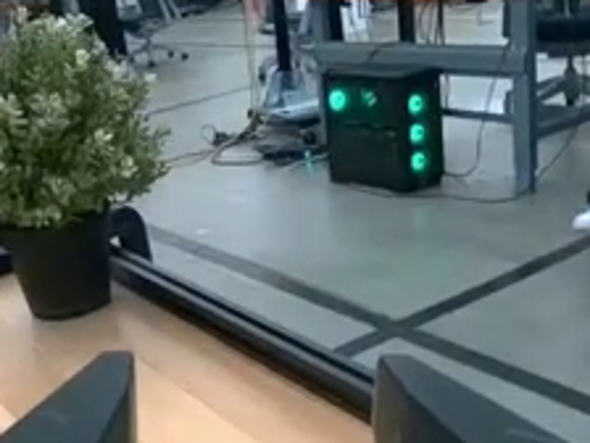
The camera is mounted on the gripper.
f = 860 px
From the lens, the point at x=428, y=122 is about 12 feet away.
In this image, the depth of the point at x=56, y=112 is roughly 2 feet.
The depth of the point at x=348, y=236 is 11 feet.
